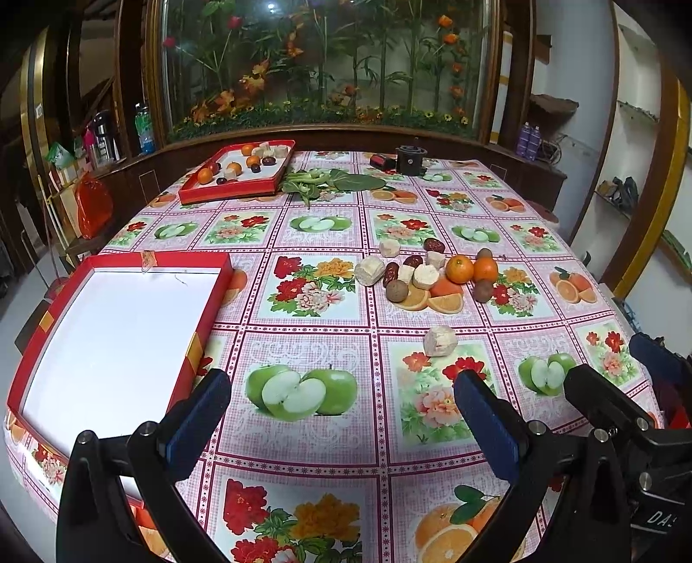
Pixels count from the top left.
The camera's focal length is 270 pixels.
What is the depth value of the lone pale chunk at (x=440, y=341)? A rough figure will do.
Seen from the camera, the lone pale chunk at (x=440, y=341) lies at a depth of 177 millimeters.
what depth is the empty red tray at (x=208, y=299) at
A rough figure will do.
The empty red tray at (x=208, y=299) appears at a camera distance of 190 millimeters.
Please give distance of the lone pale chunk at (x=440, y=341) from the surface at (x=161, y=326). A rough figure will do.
Between the lone pale chunk at (x=440, y=341) and the surface at (x=161, y=326), the distance is 228 millimeters.
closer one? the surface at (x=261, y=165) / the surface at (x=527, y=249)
Comparing how far the surface at (x=261, y=165) and the surface at (x=527, y=249) are from the camera, the nearer is the surface at (x=527, y=249).
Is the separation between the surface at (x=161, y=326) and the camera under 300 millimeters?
yep
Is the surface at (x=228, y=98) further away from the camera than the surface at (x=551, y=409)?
yep
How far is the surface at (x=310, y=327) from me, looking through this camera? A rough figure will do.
Seen from the camera, the surface at (x=310, y=327) lies at a depth of 207 millimeters.
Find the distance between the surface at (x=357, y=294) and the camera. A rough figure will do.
The z-distance from the camera to the surface at (x=357, y=294) is 237 millimeters.
